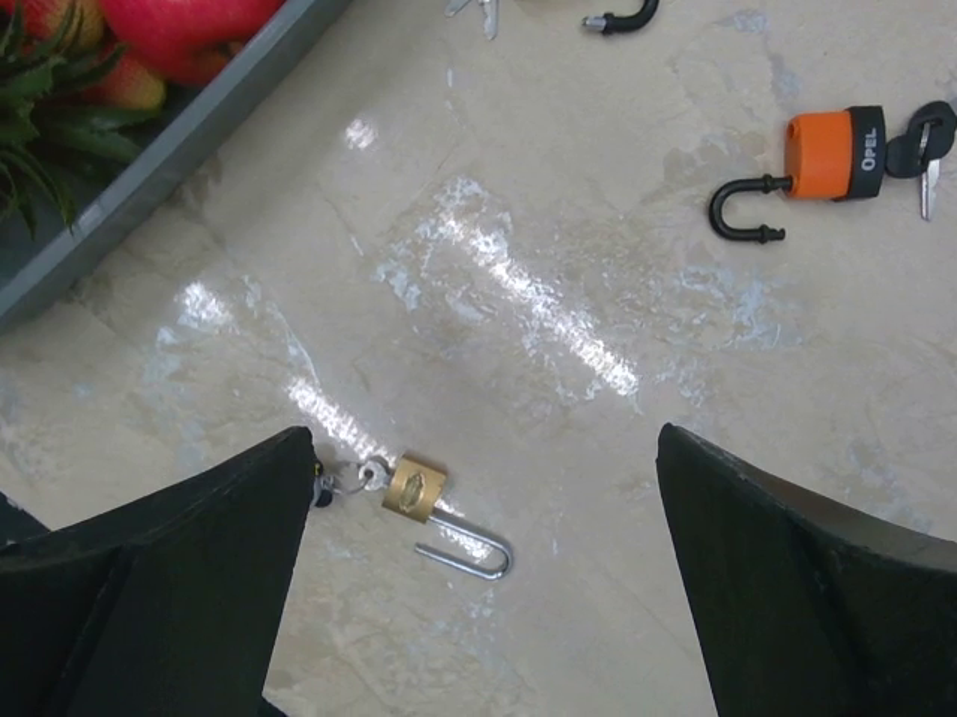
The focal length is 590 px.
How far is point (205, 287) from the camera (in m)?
0.31
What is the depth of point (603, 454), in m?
0.33
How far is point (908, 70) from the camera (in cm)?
31.3
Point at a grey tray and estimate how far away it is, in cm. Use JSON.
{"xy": [38, 269], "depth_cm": 24.3}
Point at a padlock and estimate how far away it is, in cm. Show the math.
Location: (413, 492)
Edges: (404, 514), (424, 464)
Size in pixels = √((424 − 404)² + (514 − 464)²) = 54 px
Real size ≈ 2.8 cm
Depth = focal length × real size ÷ size in pixels = 590 × 2.8 ÷ 54 = 30.6 cm
